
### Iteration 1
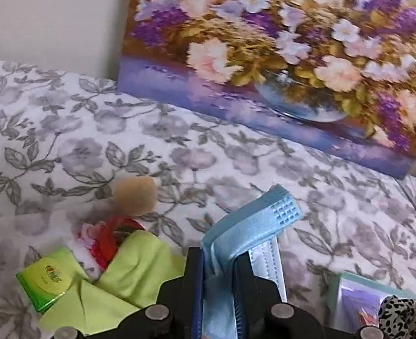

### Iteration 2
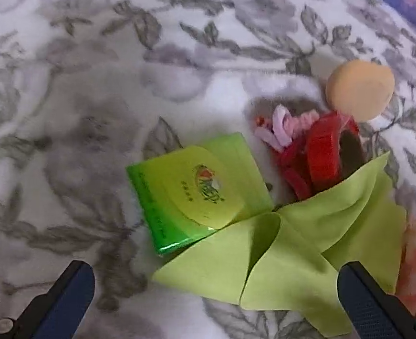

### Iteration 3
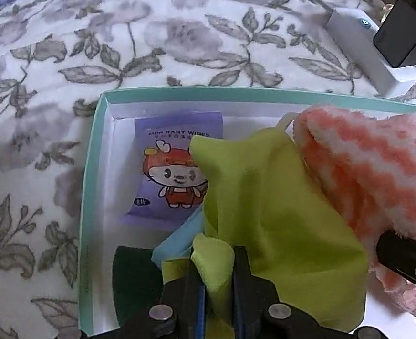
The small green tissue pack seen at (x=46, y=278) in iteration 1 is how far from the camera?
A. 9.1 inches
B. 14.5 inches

A. 9.1 inches

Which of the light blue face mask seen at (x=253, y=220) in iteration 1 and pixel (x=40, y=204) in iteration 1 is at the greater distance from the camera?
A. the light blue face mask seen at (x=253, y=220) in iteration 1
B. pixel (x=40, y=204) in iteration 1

B. pixel (x=40, y=204) in iteration 1

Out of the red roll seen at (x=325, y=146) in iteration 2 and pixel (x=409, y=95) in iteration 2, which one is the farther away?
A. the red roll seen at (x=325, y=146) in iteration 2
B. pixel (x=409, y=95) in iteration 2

B. pixel (x=409, y=95) in iteration 2

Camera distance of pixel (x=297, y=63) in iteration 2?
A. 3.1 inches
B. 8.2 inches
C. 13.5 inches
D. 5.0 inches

B. 8.2 inches

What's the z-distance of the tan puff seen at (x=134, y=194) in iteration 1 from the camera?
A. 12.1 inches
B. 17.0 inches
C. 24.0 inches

A. 12.1 inches

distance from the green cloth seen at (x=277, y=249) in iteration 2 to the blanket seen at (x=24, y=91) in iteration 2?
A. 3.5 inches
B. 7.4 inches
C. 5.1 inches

B. 7.4 inches

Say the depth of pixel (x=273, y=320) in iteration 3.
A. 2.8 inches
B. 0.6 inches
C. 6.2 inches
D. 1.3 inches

A. 2.8 inches

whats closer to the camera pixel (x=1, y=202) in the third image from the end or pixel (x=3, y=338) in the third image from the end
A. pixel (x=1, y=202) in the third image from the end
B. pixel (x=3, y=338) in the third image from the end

B. pixel (x=3, y=338) in the third image from the end

